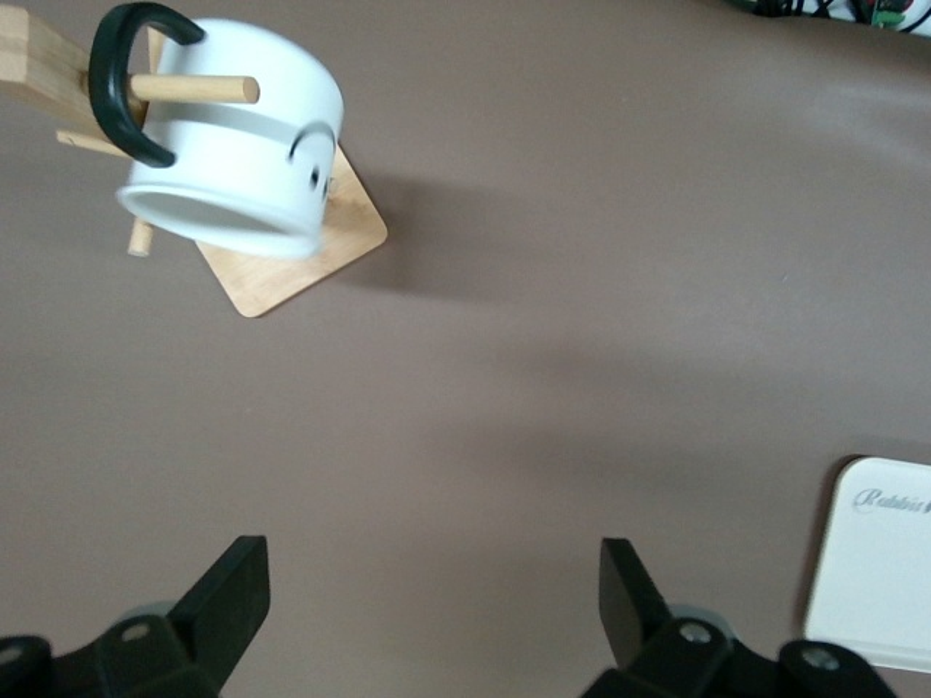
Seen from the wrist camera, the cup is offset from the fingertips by 0.10 m to the left.
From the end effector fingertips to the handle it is 0.22 m.
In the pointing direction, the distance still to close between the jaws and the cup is 0.09 m.
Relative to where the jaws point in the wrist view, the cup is 0.13 m up.
